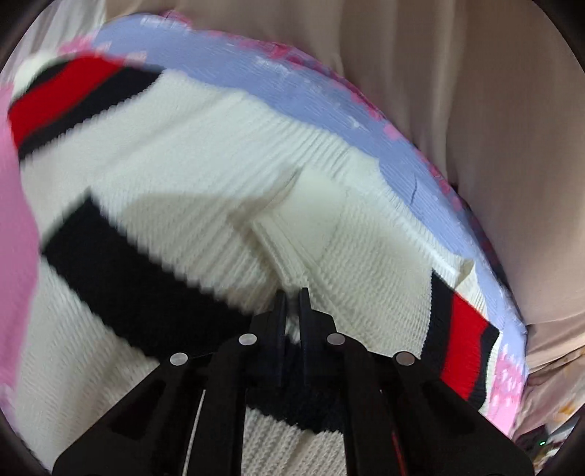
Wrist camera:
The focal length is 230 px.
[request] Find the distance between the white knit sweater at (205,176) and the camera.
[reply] about 13.6 centimeters
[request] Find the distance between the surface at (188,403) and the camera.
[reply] about 5.5 centimeters
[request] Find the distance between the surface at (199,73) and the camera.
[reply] about 17.2 centimeters
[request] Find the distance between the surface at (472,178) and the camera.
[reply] about 27.7 centimeters
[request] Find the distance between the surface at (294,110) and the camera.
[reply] about 20.2 centimeters
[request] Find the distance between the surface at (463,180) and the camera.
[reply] about 29.8 centimeters
